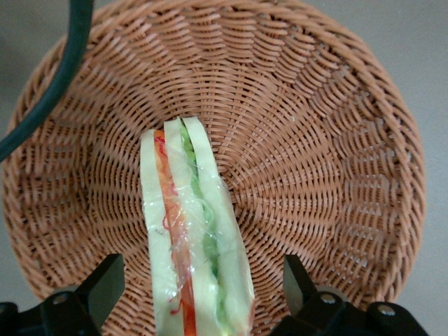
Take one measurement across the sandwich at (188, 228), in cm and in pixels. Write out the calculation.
Real size ≈ 5.1 cm
Opposite edges: (148, 233), (236, 224)
Size in the image = √((236 − 148)² + (233 − 224)²) = 88 px
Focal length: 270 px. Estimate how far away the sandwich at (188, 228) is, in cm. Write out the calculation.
Distance = focal length × real size / size in the image = 270 × 5.1 / 88 = 15.6 cm
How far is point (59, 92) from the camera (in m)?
0.139
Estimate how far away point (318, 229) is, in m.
0.227
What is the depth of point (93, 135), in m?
0.223
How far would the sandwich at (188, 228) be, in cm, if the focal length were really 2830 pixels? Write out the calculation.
Distance = focal length × real size / size in the image = 2830 × 5.1 / 88 = 164.0 cm
